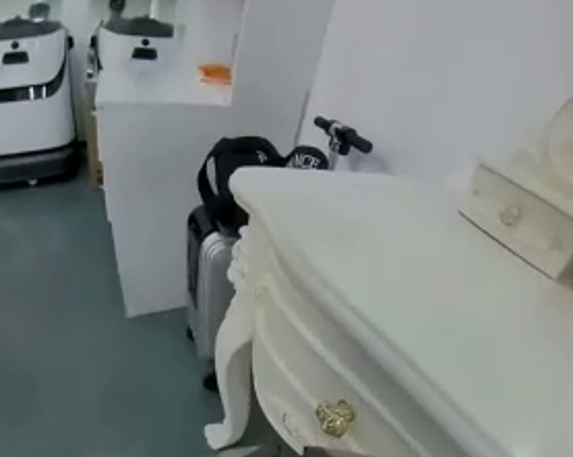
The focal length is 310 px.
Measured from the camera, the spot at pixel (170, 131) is 87 cm away.
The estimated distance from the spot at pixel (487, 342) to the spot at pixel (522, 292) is 13 cm.
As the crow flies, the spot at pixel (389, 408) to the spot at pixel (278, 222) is 19 cm.
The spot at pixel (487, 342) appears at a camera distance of 20 cm.
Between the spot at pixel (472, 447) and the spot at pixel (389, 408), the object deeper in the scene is the spot at pixel (389, 408).
